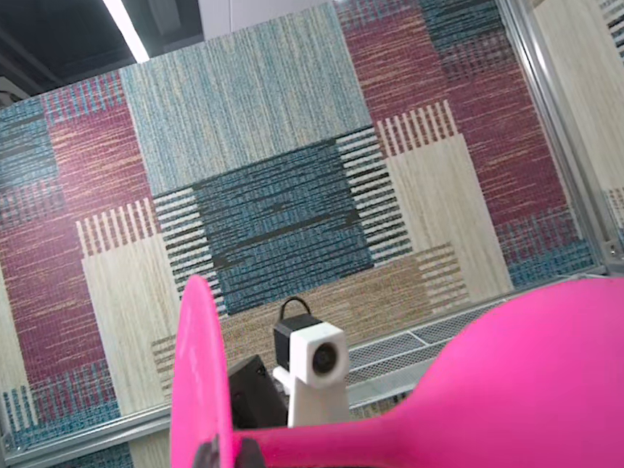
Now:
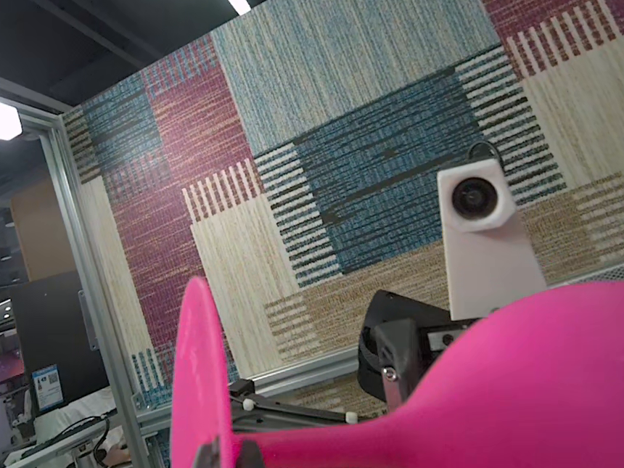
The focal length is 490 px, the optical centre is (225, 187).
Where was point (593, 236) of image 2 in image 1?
[429, 292]
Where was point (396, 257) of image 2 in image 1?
[276, 302]
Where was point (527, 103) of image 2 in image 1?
[389, 178]
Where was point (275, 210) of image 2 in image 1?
[170, 250]
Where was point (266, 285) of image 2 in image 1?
[155, 323]
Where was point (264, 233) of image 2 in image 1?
[157, 272]
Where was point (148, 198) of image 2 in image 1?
[37, 227]
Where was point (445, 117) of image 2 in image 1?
[325, 181]
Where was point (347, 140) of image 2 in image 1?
[241, 191]
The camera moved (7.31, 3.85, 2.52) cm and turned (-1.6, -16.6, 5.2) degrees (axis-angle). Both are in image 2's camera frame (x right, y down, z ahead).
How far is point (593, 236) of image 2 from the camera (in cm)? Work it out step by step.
In image 1: (429, 292)
Lens distortion: small, but non-square pixels can throw off triangulation
Depth: about 66.3 cm
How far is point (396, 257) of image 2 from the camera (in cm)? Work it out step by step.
In image 1: (276, 302)
Lens distortion: small, but non-square pixels can throw off triangulation
Depth: about 73.7 cm
